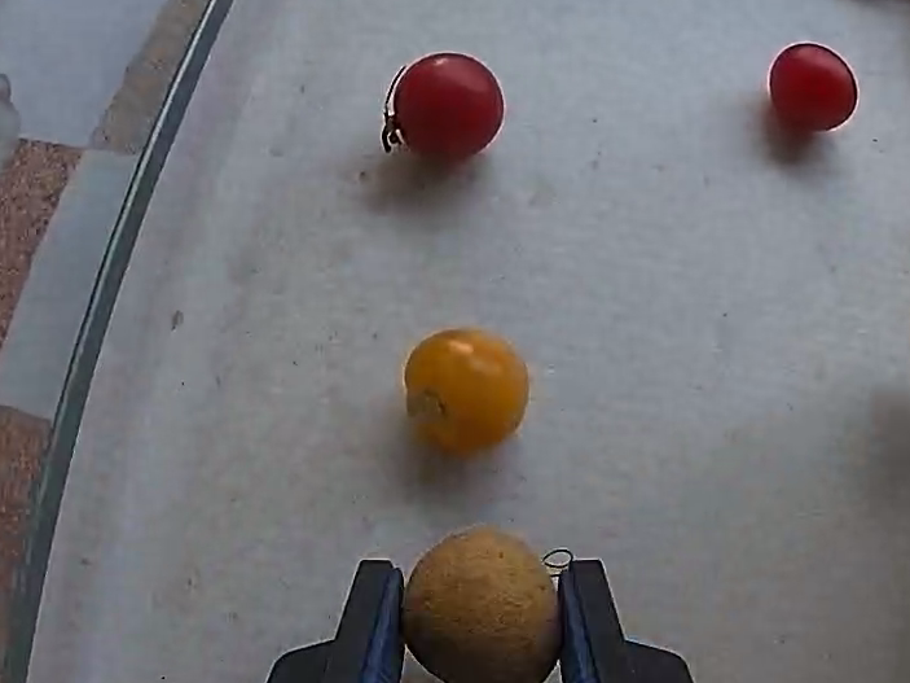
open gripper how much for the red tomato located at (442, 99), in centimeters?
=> About 2 centimeters, judging by the image.
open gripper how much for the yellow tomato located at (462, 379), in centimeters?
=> About 2 centimeters, judging by the image.
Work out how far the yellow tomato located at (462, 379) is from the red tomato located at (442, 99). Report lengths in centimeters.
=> They're about 6 centimeters apart.
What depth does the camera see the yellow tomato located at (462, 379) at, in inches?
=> Approximately 5 inches.
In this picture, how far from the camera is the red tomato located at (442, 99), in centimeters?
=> Estimated at 15 centimeters.
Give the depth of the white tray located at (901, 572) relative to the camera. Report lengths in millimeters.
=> Around 149 millimeters.
